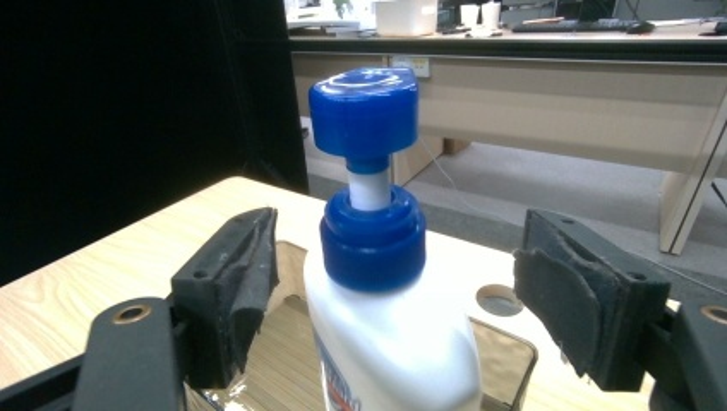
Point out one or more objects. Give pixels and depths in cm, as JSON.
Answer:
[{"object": "bottle", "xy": [390, 341], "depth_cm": 11.3}]

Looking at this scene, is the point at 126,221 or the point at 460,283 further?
the point at 126,221

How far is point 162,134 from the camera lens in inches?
51.76

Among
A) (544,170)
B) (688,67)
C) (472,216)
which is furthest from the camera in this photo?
(544,170)

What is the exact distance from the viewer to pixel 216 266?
0.235 ft

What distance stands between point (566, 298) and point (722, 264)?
1.71 m

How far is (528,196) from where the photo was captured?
173.4cm

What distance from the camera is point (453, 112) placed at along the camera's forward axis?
1.49 metres

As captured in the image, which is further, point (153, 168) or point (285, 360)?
point (153, 168)

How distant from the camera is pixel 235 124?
58.21 inches

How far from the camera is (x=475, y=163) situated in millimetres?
2063

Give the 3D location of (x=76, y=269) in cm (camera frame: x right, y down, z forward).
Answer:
(-38.4, 8.7, 49.5)

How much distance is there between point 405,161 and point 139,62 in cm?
113.1

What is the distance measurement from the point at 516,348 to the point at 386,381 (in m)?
0.19

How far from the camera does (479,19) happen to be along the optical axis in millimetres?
1616

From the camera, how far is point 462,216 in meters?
1.64

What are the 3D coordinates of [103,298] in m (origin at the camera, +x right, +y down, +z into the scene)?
(-0.310, 0.112, 0.443)

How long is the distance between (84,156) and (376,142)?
1362 millimetres
